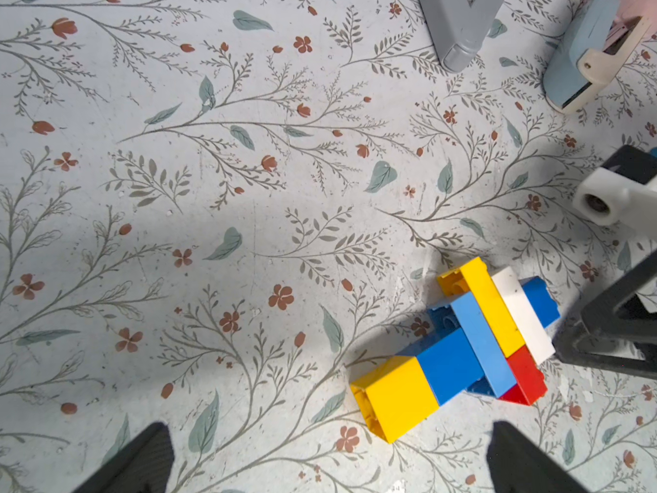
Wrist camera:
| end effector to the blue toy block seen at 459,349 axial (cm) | 9.7 |
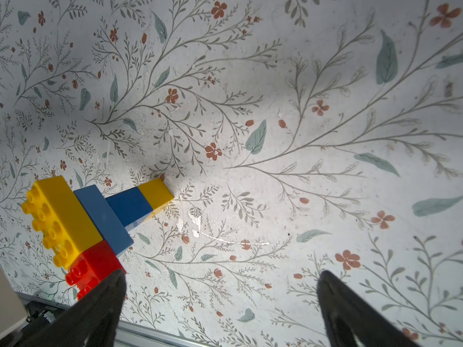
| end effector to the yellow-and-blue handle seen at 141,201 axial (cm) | 11.0 |
